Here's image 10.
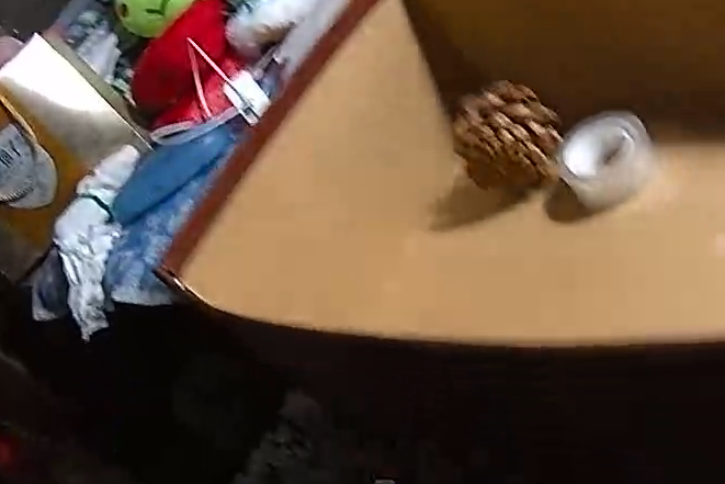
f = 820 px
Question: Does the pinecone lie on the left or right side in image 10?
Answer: right

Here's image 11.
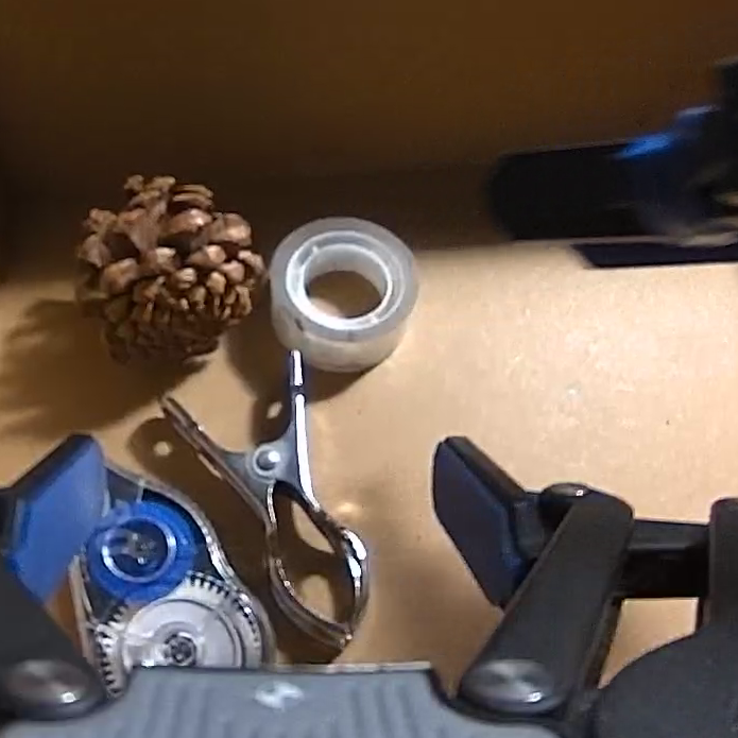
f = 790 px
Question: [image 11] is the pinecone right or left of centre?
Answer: left

